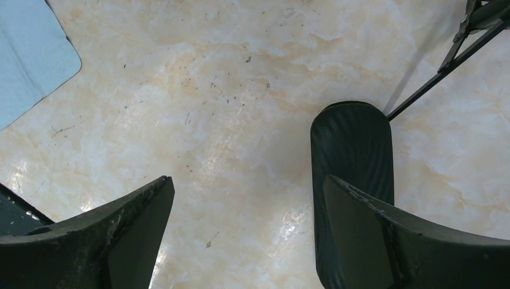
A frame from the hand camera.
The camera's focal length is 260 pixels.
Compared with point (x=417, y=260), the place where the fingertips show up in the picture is higher.
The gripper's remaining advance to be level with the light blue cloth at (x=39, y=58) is 6.4 in.
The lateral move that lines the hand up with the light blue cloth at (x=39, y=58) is 8.7 in to the left.
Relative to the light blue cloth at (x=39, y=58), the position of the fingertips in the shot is lower.
